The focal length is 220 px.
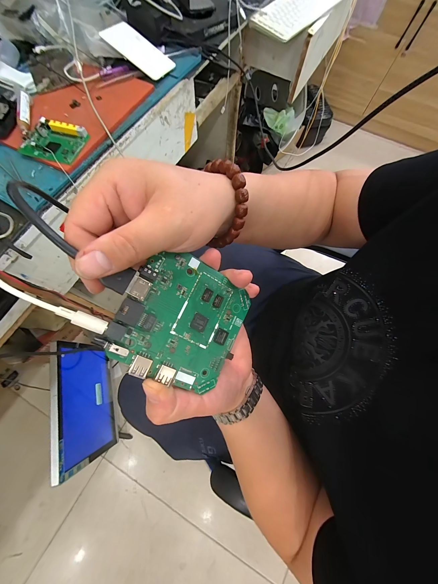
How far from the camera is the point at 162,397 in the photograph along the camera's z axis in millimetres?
156

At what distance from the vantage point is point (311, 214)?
0.917ft

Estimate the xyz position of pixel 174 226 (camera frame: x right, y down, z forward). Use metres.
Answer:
(-0.029, -0.042, 0.140)

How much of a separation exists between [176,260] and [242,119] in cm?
132.6

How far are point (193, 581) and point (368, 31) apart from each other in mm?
2681

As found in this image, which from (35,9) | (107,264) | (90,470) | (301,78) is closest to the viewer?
(107,264)

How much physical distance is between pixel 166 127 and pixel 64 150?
0.278 metres

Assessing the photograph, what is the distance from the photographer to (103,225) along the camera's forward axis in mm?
146

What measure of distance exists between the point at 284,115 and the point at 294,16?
0.649 metres

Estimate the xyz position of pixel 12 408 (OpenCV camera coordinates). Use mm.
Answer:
(-909, 513, 956)

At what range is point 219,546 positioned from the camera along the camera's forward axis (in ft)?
2.755

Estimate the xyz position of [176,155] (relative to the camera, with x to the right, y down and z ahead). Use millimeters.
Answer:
(-128, -412, 655)

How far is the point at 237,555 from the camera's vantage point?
0.832 metres

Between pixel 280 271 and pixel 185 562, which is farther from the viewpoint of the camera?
pixel 185 562

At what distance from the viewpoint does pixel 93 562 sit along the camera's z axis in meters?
0.809

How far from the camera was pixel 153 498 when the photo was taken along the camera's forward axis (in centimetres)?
87.5

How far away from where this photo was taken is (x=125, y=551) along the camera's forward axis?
81.4 cm

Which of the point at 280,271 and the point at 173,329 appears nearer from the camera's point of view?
the point at 173,329

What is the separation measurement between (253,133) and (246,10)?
0.557 meters

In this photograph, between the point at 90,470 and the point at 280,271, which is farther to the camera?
the point at 90,470

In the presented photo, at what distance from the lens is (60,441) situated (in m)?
0.607

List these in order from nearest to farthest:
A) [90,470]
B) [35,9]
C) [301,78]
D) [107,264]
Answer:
[107,264] → [35,9] → [301,78] → [90,470]
